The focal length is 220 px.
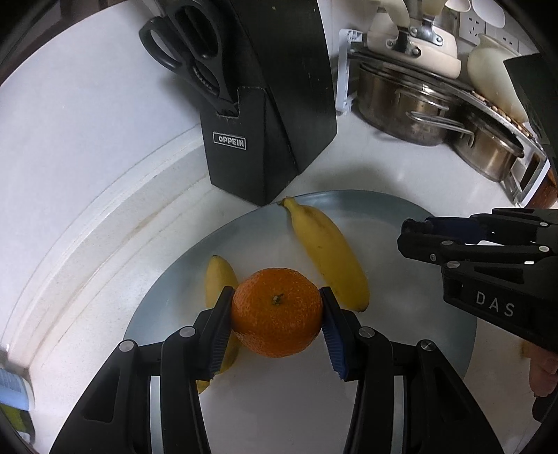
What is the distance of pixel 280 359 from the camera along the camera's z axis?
0.132 metres

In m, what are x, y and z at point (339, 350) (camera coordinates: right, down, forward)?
(0.023, 0.042, 0.069)

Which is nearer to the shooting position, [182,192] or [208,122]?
[208,122]

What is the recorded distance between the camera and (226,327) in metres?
0.088

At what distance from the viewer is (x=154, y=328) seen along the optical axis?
136 mm

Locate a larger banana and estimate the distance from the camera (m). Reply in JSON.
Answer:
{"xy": [330, 251], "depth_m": 0.147}

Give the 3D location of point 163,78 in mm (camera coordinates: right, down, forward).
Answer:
(-115, -160, 150)

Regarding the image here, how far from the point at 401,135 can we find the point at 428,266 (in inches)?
9.61

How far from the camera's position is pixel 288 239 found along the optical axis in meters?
0.181

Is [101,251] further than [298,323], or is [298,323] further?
[101,251]

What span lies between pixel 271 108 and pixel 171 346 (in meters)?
0.162

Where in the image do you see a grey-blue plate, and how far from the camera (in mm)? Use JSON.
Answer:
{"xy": [401, 314], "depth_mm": 140}

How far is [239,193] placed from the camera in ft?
0.728

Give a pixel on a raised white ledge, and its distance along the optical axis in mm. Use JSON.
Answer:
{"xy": [105, 217], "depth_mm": 175}

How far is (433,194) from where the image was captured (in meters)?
0.216

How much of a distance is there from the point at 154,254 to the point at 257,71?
0.631 feet

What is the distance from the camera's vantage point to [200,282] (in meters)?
0.160

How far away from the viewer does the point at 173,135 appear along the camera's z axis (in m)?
0.204

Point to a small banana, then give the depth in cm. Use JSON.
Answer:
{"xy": [218, 276], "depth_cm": 14.5}

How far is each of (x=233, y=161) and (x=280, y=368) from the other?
7.09 inches

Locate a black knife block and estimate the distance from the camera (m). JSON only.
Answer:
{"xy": [265, 105], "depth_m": 0.136}

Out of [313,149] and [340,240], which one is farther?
[313,149]
